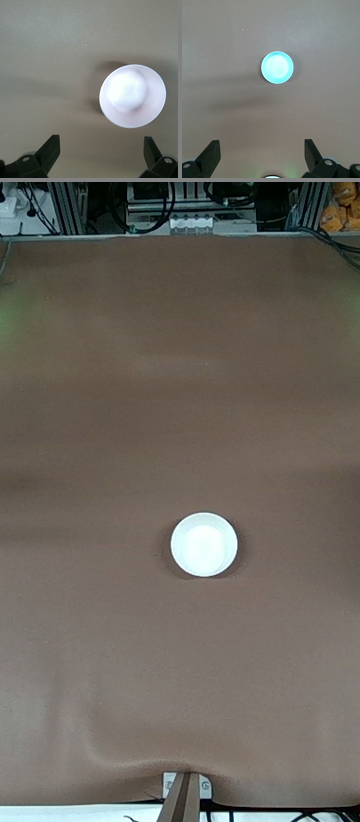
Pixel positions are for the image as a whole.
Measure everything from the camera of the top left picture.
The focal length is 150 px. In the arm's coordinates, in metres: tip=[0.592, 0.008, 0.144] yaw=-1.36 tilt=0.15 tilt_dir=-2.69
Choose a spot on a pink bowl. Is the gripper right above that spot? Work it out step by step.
Pink bowl: at (132, 95)
Going straight down, the gripper lands at: (103, 107)
Error right in the picture: about 0.060 m
Error up in the picture: about 0.016 m
Picture right, in the arm's axes = (cos(yaw), sin(yaw)) = (cos(-1.36), sin(-1.36)) = (0.209, -0.978)
Picture up, in the arm's axes = (-sin(yaw), cos(yaw)) = (0.978, 0.209)
Move = error right * picture right + error up * picture up = 0.060 * (0.209, -0.978) + 0.016 * (0.978, 0.209) = (0.028, -0.055) m
New position = tip + move = (0.592, 0.008) + (0.028, -0.055) = (0.620, -0.047) m
Length of the move = sqrt(0.028^2 + (-0.055)^2) = 0.062 m
Lined up (within 0.02 m)? 0.062 >= 0.02, so no
